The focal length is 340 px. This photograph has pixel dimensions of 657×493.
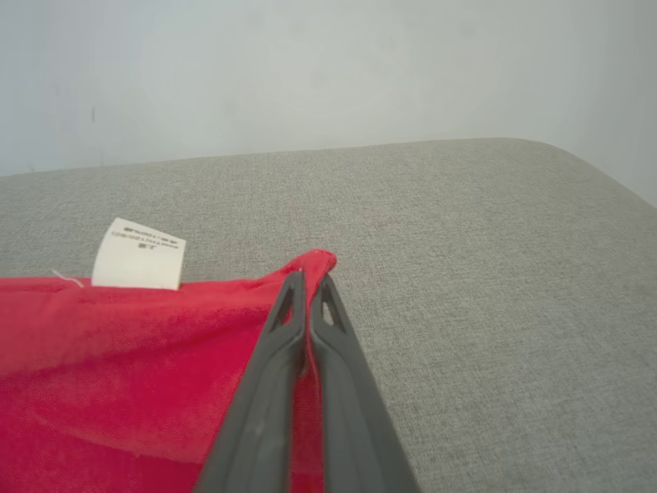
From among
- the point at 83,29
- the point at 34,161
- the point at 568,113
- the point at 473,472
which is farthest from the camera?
the point at 568,113

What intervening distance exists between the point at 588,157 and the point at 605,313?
55.6 centimetres

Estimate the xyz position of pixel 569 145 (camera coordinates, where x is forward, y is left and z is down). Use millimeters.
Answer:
(570, -409, -171)

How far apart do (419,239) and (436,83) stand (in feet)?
1.166

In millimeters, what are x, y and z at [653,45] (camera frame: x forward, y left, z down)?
(479, -481, -297)

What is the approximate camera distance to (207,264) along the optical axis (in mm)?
191

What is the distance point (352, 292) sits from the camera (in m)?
0.176

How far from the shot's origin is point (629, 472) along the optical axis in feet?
0.397

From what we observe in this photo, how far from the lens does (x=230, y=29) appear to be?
39.2 centimetres

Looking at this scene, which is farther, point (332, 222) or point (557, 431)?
point (332, 222)

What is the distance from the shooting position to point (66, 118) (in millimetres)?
423

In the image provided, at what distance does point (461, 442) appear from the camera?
0.126 metres

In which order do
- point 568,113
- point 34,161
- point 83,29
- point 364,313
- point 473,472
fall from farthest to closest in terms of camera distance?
point 568,113 > point 34,161 > point 83,29 > point 364,313 > point 473,472

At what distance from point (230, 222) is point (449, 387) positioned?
0.161 meters

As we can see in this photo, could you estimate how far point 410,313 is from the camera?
0.168m

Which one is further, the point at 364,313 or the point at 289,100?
the point at 289,100

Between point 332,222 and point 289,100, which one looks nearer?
point 332,222

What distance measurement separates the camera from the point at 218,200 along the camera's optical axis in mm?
245

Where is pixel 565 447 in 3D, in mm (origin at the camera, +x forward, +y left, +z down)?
(127, -90, 76)

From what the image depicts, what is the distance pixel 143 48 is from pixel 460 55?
1.338ft

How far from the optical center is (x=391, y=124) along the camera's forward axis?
50.0cm

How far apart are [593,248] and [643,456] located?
0.425 feet

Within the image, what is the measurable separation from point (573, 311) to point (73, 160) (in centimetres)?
58.9
